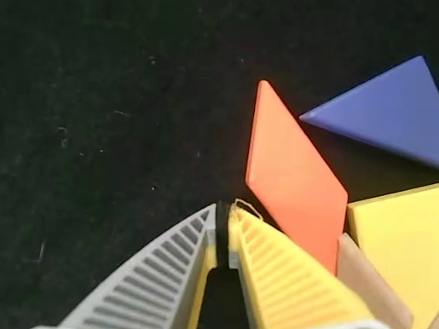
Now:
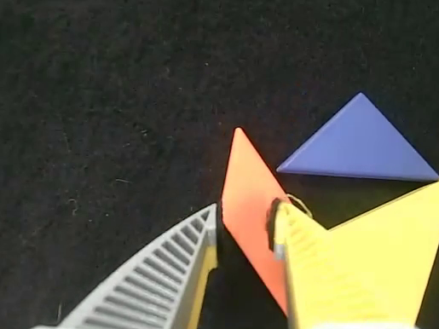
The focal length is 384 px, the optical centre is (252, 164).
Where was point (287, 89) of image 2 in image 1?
[326, 29]
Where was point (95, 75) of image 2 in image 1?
out of view
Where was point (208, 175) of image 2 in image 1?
[221, 119]
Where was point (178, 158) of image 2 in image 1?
[189, 96]
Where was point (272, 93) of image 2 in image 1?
[307, 30]
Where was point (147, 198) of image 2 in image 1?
[149, 137]
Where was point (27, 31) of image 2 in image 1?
out of view
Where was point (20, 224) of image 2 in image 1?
[1, 149]
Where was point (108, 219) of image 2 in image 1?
[103, 156]
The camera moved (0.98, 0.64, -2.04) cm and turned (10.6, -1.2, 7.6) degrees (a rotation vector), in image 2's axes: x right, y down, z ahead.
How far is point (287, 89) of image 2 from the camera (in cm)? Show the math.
Same point in image 1: (326, 29)
Lens distortion: small
Without the rotation = (326, 29) rotated by (-10.6, 1.2, -7.6) degrees = (317, 96)
Parallax in x = 317 - 287 = 30 px
Pixels from centre = 317 - 252 = 65 px
Depth = (focal length * move right - pixels from centre * move ahead) / parallax = (384 * 0.98 - 65 * (-2.04)) / 30 = (376.32 - (-132.6)) / 30 = 508.92 / 30 = 17.0 cm
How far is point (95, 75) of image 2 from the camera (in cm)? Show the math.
Same point in image 1: out of view, so can't triangulate
Estimated depth ~ 16.0 cm
